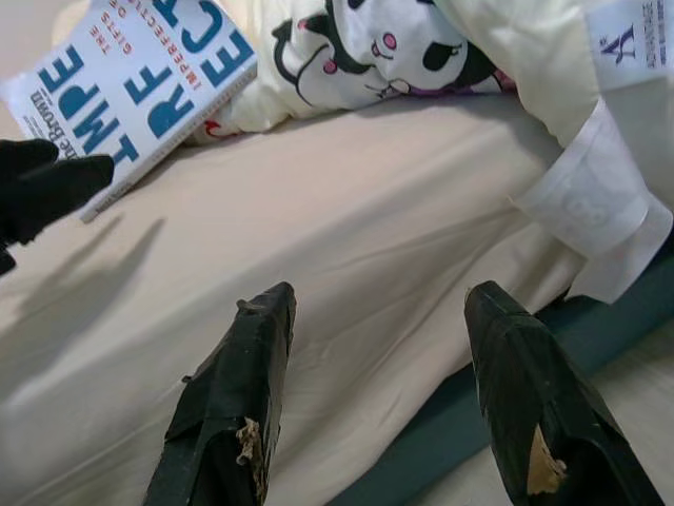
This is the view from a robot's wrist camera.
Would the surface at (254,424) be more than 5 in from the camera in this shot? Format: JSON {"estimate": false}
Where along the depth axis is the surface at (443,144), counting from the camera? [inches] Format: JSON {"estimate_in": 11}
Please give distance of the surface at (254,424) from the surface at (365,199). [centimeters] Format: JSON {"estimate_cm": 20}
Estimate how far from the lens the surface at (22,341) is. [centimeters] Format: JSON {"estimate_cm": 25}
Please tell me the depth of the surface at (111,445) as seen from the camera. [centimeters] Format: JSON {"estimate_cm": 24}
